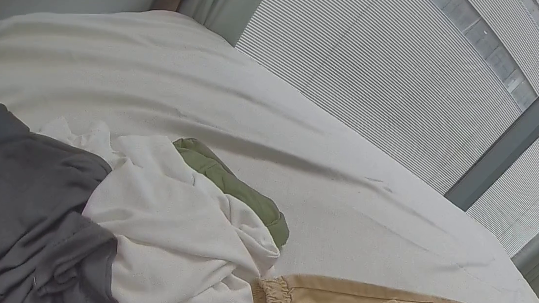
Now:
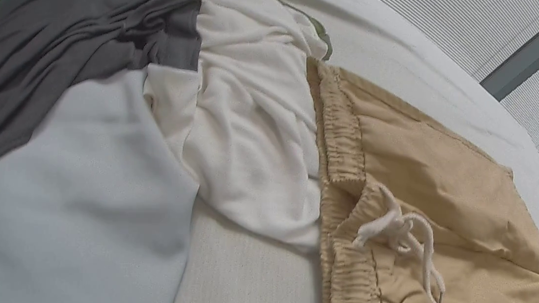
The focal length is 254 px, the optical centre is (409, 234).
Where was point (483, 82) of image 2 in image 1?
[450, 193]
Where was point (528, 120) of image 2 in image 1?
[496, 223]
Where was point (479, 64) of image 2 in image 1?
[446, 174]
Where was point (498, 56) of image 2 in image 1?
[462, 169]
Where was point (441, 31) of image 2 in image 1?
[406, 150]
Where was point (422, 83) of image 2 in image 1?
[390, 233]
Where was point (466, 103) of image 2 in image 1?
[435, 237]
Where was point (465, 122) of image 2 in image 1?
[436, 266]
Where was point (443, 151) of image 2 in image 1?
out of view
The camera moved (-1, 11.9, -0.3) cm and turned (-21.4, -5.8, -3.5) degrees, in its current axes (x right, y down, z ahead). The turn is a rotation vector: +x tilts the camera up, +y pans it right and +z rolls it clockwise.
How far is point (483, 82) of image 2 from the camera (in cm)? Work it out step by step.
Same point in image 1: (450, 193)
Lens distortion: too large to triangulate
Estimated depth ≈ 128.1 cm
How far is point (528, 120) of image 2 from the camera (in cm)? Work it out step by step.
Same point in image 1: (496, 223)
Lens distortion: too large to triangulate
Estimated depth ≈ 141.5 cm
